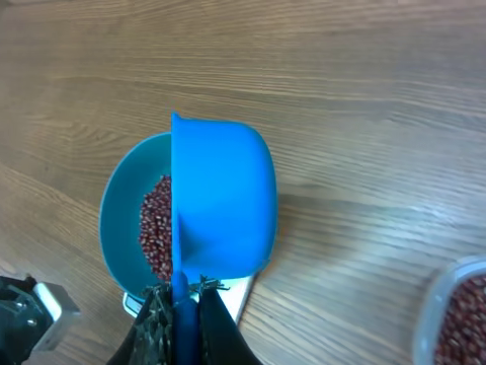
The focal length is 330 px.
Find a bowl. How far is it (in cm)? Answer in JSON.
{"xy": [140, 170], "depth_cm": 37.9}
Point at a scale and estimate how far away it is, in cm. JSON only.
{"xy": [236, 303], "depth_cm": 34.7}
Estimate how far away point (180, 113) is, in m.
0.47
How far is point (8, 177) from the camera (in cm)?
66.8
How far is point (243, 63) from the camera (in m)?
0.43
